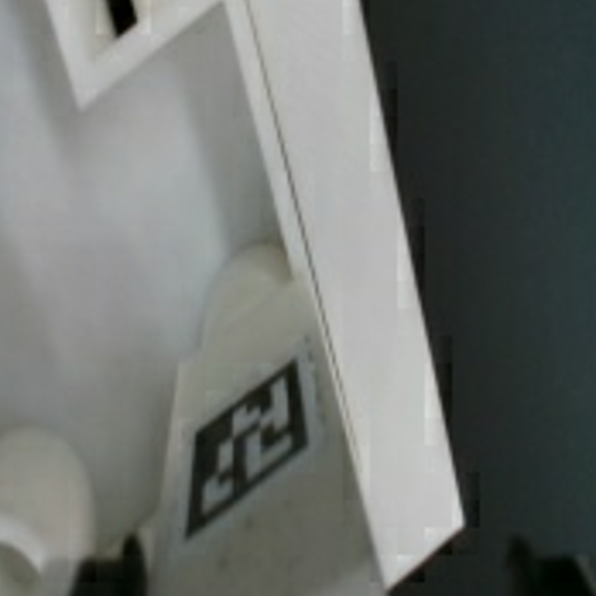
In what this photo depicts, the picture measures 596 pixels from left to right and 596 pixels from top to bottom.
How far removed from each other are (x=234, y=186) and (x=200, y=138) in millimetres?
11

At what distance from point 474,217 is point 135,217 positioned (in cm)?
9.2

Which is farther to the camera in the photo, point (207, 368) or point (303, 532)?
point (207, 368)

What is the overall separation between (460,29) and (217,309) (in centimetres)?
7.5

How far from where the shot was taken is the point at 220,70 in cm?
13.5

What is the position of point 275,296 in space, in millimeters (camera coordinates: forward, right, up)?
(120, -5, 0)

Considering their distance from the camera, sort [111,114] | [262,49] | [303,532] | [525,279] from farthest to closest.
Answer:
[525,279] → [111,114] → [262,49] → [303,532]

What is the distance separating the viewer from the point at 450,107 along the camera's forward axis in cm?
14.6

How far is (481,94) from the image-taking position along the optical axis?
0.15 m

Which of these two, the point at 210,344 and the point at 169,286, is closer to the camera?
the point at 210,344

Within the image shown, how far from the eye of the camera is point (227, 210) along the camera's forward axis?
142mm

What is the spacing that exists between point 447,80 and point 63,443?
11.7 centimetres

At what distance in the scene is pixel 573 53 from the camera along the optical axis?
14.7cm

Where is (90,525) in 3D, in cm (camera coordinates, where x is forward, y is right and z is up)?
(14.8, -5.7, -3.5)

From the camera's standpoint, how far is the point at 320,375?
0.306ft

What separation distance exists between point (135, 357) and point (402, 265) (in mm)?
73

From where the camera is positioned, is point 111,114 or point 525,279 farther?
point 525,279

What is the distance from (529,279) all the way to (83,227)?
0.12 meters

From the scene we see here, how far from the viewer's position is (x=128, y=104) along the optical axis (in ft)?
0.44

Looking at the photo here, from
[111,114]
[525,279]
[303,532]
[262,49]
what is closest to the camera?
[303,532]

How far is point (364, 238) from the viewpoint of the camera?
0.394ft

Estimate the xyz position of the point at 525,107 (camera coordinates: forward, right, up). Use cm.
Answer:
(14.8, 6.2, 2.9)

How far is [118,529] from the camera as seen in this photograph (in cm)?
15.4
